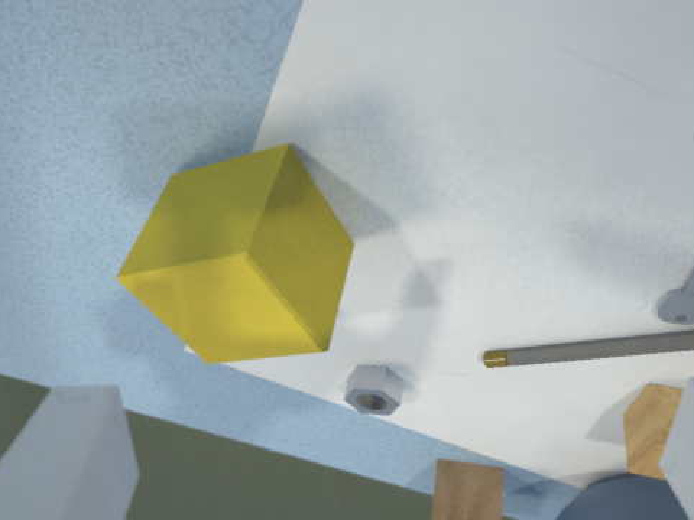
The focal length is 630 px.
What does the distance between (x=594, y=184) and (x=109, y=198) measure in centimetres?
18.4

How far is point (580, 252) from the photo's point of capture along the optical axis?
0.228 metres

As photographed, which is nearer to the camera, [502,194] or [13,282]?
[502,194]

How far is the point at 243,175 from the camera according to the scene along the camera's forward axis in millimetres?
212

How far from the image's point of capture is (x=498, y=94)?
18.5 centimetres

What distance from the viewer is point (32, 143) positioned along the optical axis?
0.788 ft

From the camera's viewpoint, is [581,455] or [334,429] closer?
[581,455]

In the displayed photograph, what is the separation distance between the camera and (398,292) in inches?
10.48

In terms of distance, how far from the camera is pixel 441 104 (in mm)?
191

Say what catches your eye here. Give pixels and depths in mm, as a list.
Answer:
- block (243, 259): 183 mm
- pencil (622, 347): 256 mm
- nut (376, 384): 308 mm

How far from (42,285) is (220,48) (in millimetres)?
186

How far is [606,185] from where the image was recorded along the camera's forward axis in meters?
0.203

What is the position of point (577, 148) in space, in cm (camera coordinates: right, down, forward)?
(7.1, -3.4, 19.4)

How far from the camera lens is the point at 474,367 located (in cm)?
29.9

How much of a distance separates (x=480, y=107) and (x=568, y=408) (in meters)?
0.184

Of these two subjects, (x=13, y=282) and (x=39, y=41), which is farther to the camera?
(x=13, y=282)

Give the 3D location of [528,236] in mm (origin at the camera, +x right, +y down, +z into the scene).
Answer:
(65, -9, 227)

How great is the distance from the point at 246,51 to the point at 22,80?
0.276 ft
